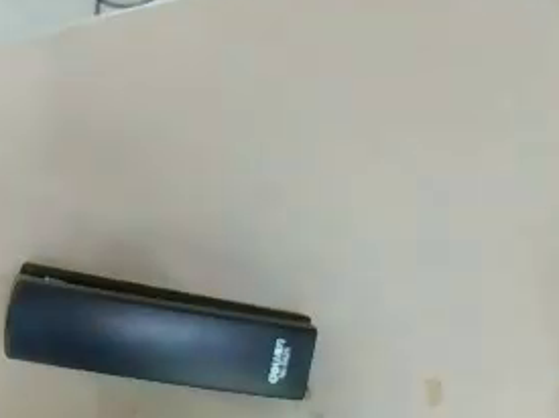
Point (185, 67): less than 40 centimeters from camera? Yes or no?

yes

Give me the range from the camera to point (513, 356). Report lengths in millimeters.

The depth is 320 millimeters.

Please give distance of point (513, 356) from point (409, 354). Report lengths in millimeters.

~51 millimeters

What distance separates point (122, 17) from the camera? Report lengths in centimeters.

30.1 centimeters, roughly.

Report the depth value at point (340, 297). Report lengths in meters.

It's roughly 0.308 meters from the lens.

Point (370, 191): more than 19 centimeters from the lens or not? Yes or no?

yes

